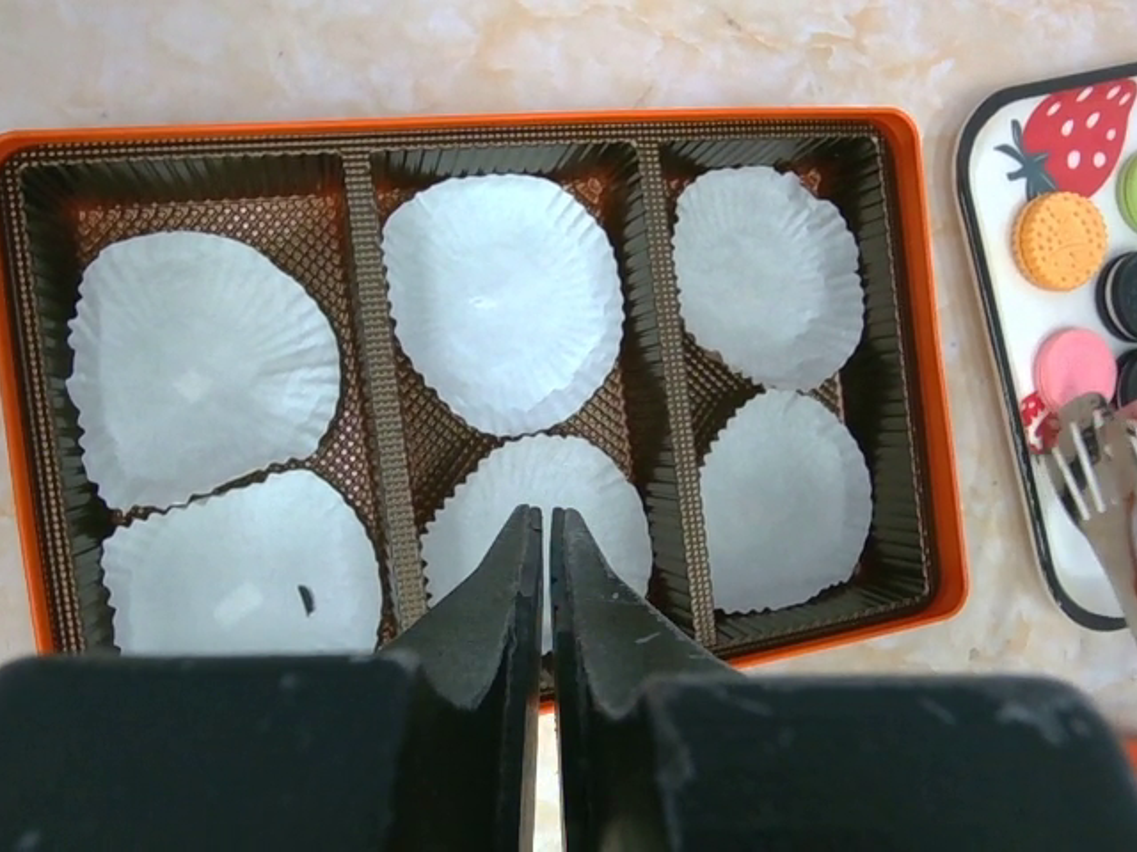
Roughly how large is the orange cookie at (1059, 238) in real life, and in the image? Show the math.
Real size ≈ 4.7 cm
Edges: (1059, 192), (1059, 290)
Size in pixels = 290 - 192 = 98 px
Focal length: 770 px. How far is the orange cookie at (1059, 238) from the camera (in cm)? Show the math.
Distance from the camera = focal length * real size / size in pixels = 770 * 4.7 / 98 = 36.9 cm
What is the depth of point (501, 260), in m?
0.300
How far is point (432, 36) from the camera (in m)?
0.304
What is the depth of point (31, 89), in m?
0.269
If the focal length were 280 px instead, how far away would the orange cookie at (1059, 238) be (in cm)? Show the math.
Distance from the camera = focal length * real size / size in pixels = 280 * 4.7 / 98 = 13.4 cm
